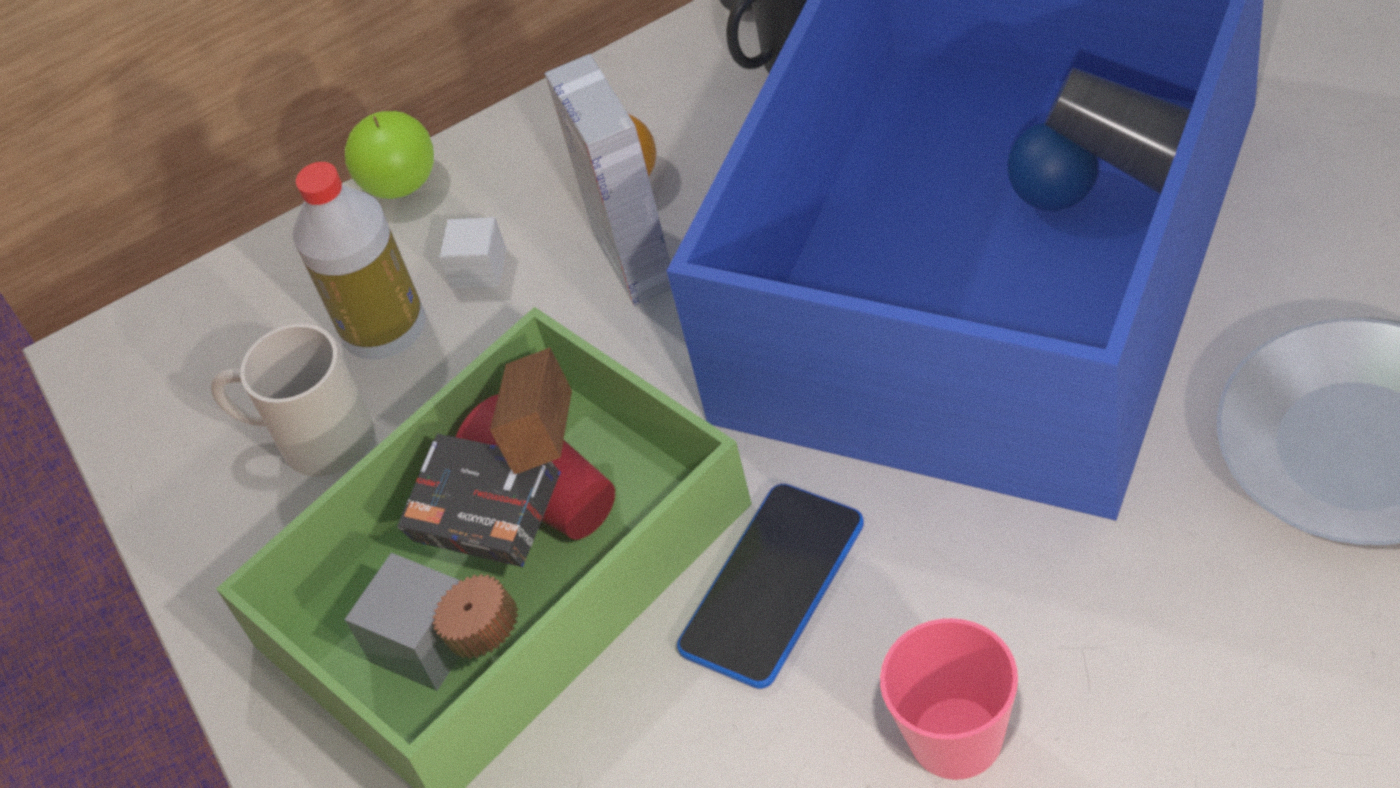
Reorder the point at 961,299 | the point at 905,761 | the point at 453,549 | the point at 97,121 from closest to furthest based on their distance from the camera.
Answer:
the point at 905,761
the point at 453,549
the point at 961,299
the point at 97,121

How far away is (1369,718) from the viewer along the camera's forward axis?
1226 millimetres

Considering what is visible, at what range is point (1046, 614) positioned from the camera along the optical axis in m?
1.31

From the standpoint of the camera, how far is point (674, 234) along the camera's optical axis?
5.131ft

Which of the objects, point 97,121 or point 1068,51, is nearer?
point 1068,51

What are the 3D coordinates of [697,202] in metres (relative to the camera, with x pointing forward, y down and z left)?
(1.581, -0.151, 0.002)

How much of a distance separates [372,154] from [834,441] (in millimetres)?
460

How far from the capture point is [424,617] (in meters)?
1.31

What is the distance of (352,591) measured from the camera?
1.40 m

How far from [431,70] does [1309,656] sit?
104.0 centimetres

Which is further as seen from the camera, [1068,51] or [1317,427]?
[1068,51]

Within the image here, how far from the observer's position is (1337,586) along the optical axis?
128.5 cm

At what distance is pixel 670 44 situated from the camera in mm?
1697

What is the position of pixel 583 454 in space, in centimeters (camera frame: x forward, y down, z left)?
(144.3, 4.4, 8.4)

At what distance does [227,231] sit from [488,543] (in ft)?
2.39

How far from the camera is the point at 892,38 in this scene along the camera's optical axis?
162.4 cm

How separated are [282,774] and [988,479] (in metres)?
0.51
